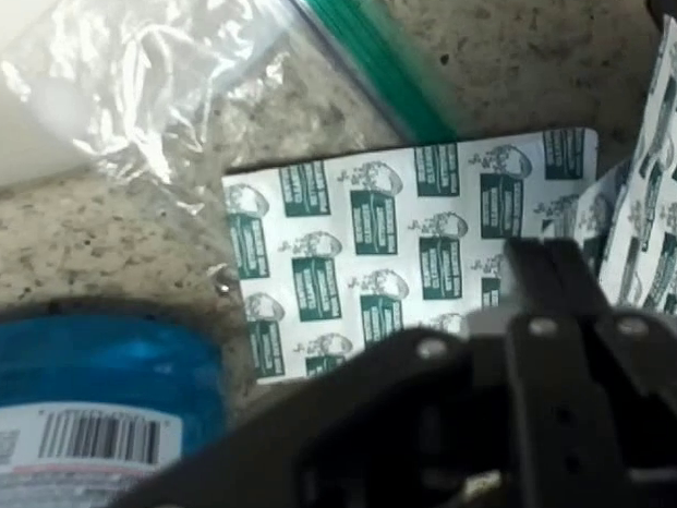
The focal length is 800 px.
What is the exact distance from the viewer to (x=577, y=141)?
284 mm

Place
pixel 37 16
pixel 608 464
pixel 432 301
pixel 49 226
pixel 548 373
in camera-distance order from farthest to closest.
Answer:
1. pixel 432 301
2. pixel 49 226
3. pixel 37 16
4. pixel 548 373
5. pixel 608 464

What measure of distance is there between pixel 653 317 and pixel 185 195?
189 mm

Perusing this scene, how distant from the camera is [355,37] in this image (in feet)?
0.859

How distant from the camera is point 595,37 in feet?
0.907

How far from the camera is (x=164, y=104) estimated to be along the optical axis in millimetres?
267

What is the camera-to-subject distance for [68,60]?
25.7cm

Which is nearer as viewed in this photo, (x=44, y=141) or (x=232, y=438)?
(x=232, y=438)

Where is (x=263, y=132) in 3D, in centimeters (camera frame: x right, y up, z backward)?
(-2.6, 4.2, -27.6)

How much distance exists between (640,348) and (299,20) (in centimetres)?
17.6

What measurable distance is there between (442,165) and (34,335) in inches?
5.88

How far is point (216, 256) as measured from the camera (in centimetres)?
29.5

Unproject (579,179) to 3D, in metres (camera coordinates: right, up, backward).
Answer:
(0.090, 0.028, -0.291)

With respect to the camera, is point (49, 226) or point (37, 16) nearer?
point (37, 16)

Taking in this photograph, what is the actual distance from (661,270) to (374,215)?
11.8 centimetres

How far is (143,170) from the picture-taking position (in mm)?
277

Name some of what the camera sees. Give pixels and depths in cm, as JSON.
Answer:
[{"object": "zip bag", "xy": [169, 39], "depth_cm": 25.7}]

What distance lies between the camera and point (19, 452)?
23.5cm
